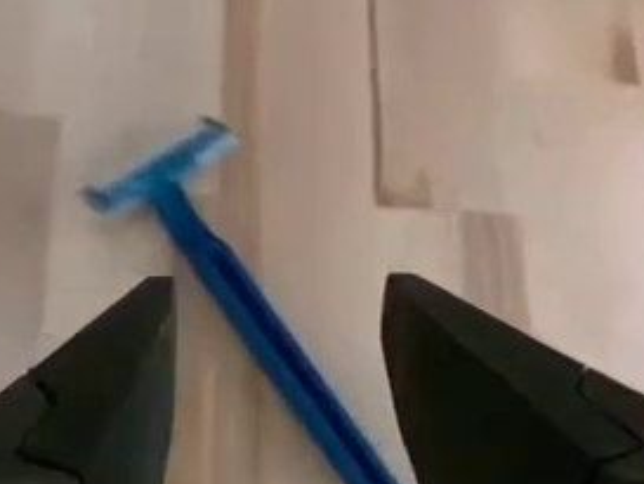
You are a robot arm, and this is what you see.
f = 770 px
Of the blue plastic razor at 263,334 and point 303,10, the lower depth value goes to the blue plastic razor at 263,334.
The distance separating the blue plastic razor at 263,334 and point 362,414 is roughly 0.035 m.
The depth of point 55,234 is 0.197 m.
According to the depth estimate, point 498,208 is 0.231 m from the camera.
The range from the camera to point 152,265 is 0.201 m.
